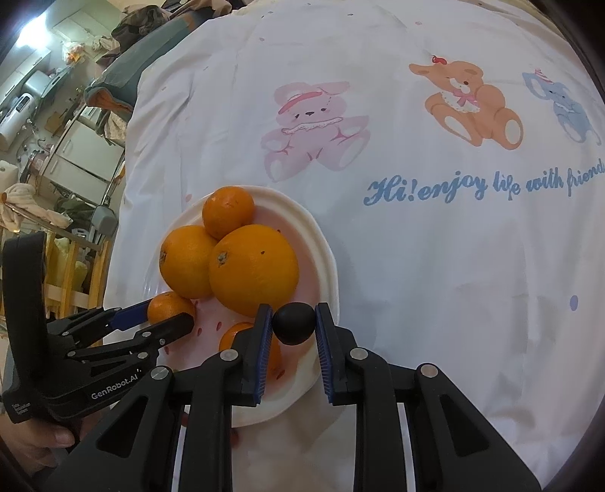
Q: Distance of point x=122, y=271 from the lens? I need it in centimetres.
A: 23.9 cm.
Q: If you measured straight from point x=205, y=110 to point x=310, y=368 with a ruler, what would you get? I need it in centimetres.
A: 35.8 cm.
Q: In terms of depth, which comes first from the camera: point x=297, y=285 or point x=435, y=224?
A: Point x=435, y=224.
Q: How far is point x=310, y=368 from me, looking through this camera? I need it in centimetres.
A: 12.9 cm.
